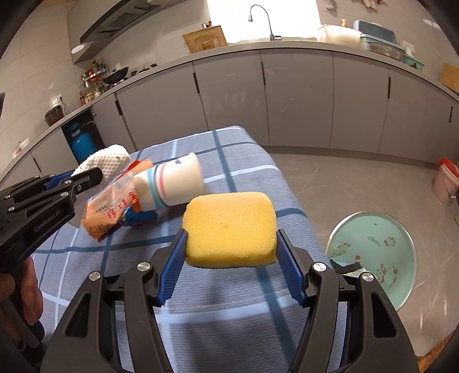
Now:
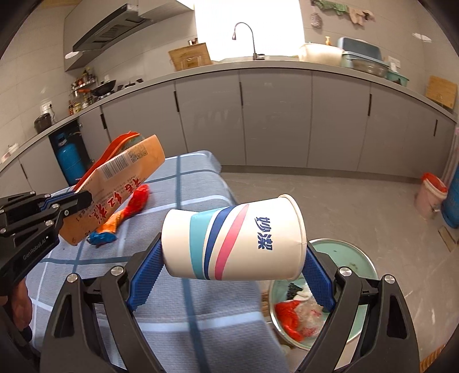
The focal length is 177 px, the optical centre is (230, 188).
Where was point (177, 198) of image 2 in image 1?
[224, 170]
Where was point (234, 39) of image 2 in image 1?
[250, 20]
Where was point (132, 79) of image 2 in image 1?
[145, 64]
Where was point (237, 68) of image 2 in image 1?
[256, 48]
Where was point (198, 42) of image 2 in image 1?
[212, 25]
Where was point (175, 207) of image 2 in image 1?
[225, 177]
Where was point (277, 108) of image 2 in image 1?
[299, 88]
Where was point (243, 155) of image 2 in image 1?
[266, 135]
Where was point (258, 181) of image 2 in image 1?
[282, 161]
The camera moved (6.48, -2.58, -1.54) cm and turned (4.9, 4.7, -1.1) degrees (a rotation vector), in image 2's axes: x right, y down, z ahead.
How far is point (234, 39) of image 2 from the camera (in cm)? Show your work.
In image 1: (250, 20)
Lens distortion: too large to triangulate
Depth ≈ 92.4 cm
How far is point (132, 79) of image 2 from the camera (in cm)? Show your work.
In image 1: (145, 64)
Lens distortion: too large to triangulate
Depth ≈ 145.7 cm
